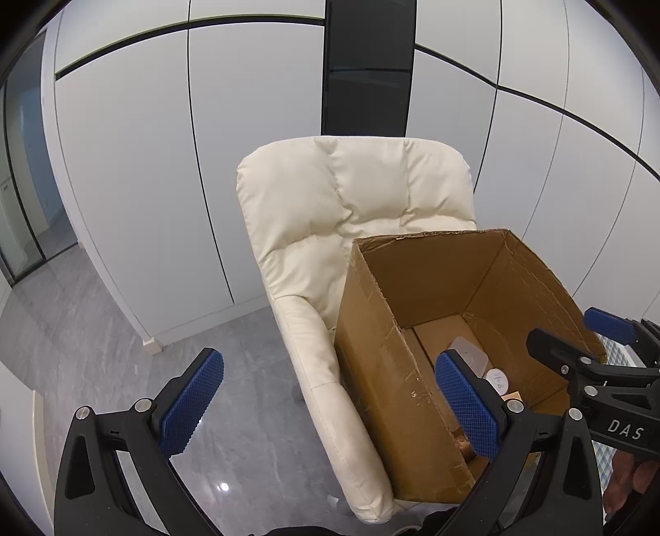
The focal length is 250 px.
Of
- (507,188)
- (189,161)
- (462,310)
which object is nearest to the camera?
(462,310)

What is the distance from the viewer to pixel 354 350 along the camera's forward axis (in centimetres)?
30.8

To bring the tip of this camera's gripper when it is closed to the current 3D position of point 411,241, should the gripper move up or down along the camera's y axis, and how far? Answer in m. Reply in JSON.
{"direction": "up", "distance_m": 0.082}

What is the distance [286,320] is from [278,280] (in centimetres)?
6.7

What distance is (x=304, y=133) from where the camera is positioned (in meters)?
0.667

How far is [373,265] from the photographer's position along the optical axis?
12.18 inches

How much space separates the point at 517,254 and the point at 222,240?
778 millimetres

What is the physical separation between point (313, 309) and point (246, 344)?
629 millimetres

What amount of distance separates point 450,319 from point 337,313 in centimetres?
24.3

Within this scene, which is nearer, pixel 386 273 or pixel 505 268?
pixel 386 273

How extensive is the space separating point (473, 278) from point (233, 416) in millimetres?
782

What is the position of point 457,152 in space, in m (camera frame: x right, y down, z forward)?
(0.303, -0.298, 0.486)

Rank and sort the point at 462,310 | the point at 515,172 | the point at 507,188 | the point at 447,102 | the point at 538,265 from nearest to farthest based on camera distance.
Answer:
the point at 538,265
the point at 462,310
the point at 447,102
the point at 515,172
the point at 507,188

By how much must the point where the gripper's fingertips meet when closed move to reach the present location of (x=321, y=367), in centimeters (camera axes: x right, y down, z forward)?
(-0.8, 6.8, 15.1)

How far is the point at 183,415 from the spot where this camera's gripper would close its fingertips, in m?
0.081

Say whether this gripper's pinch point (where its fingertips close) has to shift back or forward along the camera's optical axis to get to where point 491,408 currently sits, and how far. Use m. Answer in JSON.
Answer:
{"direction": "back", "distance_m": 0.068}

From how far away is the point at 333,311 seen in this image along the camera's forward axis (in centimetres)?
42.1

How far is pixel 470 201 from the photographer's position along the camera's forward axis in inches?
19.46

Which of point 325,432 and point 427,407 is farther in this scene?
point 325,432

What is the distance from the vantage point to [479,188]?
1331 mm

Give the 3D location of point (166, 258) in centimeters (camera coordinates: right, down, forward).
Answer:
(-50.4, -6.3, 67.3)

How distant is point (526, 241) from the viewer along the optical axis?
1152 mm

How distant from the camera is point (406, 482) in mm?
188

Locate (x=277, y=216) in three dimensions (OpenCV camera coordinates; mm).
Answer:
(-75, -93, 366)

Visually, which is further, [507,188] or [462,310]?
[507,188]

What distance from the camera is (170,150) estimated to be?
49.6cm

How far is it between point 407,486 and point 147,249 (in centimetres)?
81.6
